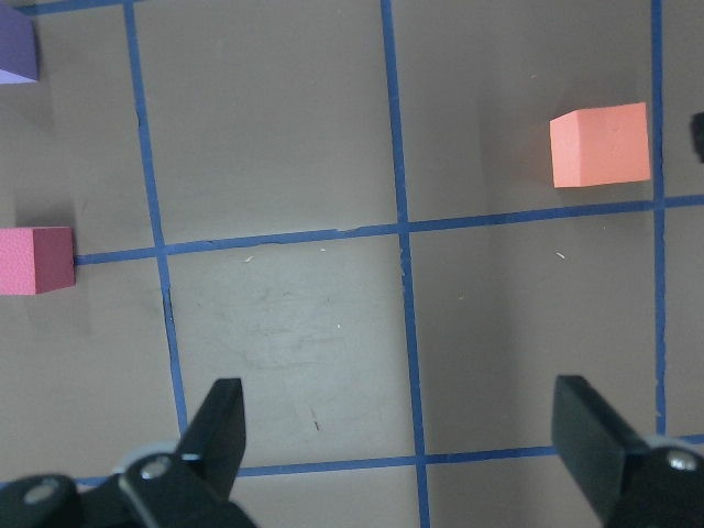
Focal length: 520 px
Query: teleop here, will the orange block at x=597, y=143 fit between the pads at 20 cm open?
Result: Yes
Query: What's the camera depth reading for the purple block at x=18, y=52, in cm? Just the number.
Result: 46.6
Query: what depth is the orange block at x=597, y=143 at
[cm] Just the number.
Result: 41.9
